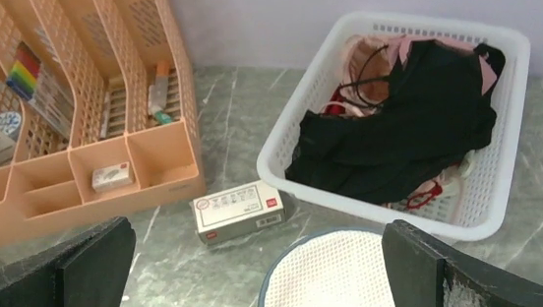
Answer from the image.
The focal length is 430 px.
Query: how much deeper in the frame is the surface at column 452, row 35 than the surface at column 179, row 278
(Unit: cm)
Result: 8.9
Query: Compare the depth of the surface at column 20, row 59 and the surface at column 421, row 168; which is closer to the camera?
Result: surface at column 421, row 168
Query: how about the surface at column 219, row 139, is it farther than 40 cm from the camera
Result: yep
